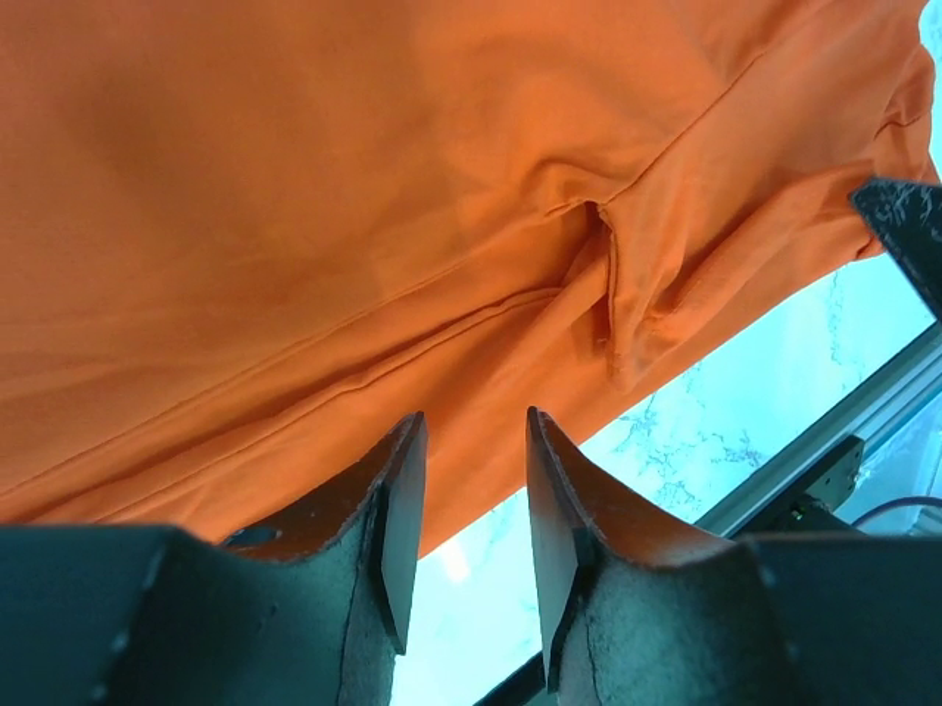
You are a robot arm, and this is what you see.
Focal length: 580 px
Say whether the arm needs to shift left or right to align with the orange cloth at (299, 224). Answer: Going by the photo, left.
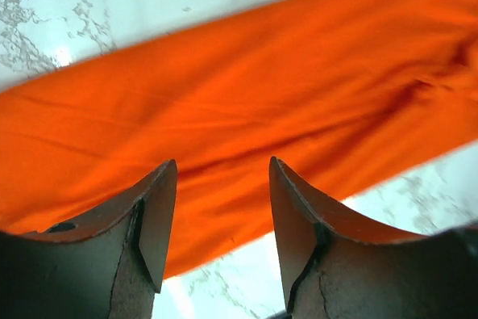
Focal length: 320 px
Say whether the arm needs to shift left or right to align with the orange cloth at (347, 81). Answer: Going by the photo, right.
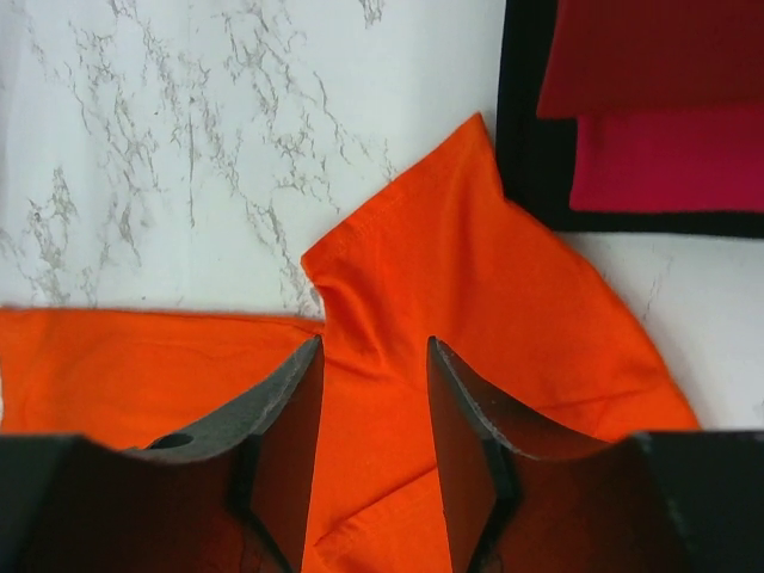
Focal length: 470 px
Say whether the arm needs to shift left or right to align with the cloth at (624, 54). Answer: Going by the photo, right.
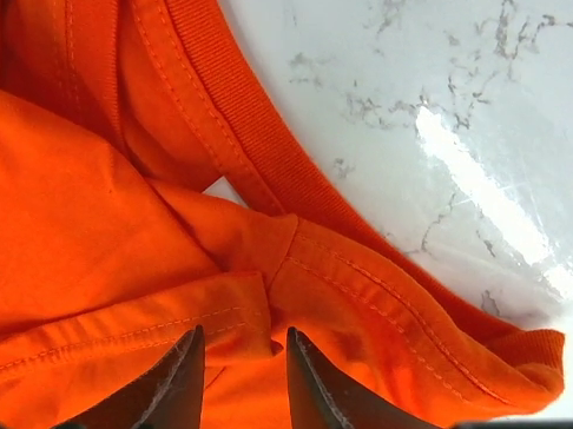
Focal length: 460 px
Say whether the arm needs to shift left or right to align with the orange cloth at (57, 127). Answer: Going by the photo, left.
